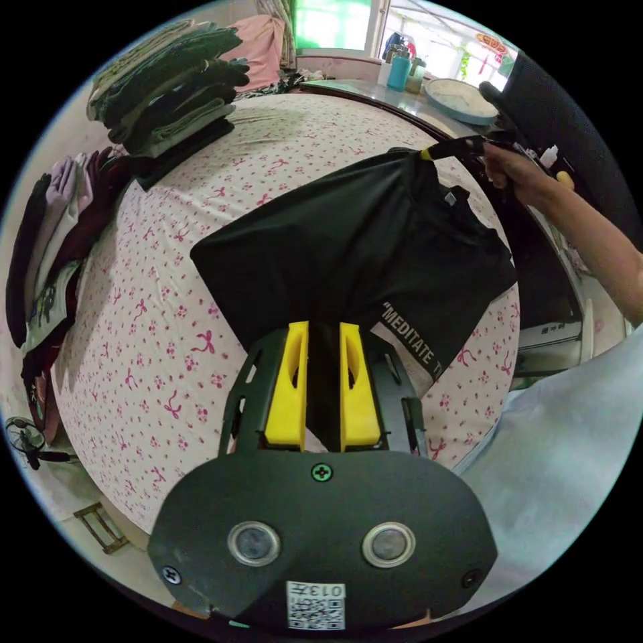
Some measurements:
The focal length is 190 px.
Depth estimate for pixel (x=339, y=246), please. [centimeters] Leave out the unit.

17.1

At what distance from the camera does pixel (x=439, y=402) appear? [centimeters] Leave out the unit.

17.4

Along the viewing direction, how far away is pixel (x=271, y=206)? [centimeters] Leave out the unit.

19.3

how far away is pixel (x=419, y=192) from the camera in this shot
[centimeters] Leave out the unit.

21.1

what's the real distance pixel (x=160, y=331) to pixel (x=271, y=206)
[centimeters] Leave out the unit.

20.4

Looking at this photo, what's the depth of pixel (x=481, y=282)? [centimeters] Leave out the unit.

19.0

For this image, is pixel (x=191, y=206) less than 40 cm away from the camera? Yes or no?

Yes

